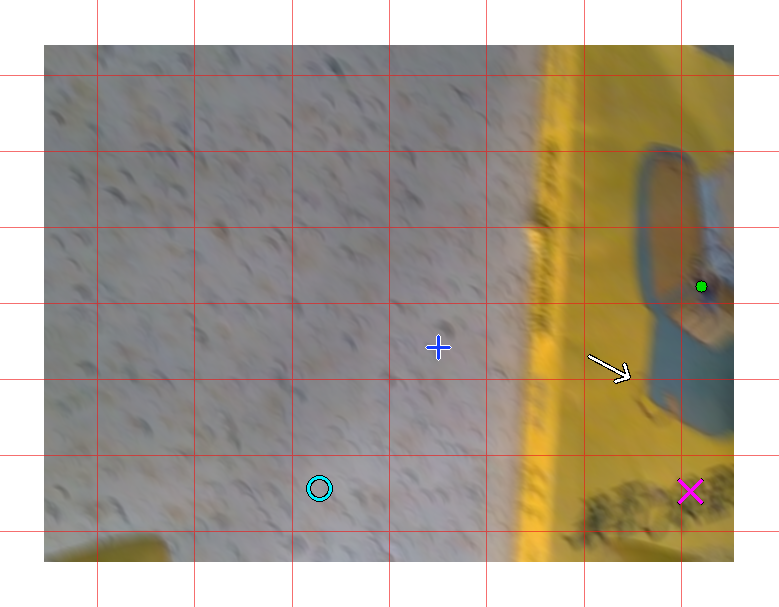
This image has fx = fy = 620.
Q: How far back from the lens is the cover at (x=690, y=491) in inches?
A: 8.2
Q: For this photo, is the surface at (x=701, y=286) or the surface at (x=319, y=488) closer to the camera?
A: surface at (x=319, y=488)
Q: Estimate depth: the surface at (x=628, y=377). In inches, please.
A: 7.6
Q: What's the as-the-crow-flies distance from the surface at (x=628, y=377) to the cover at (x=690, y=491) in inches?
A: 2.0
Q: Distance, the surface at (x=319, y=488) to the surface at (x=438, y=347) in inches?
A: 2.0
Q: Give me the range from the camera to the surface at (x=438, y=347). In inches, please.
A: 6.8
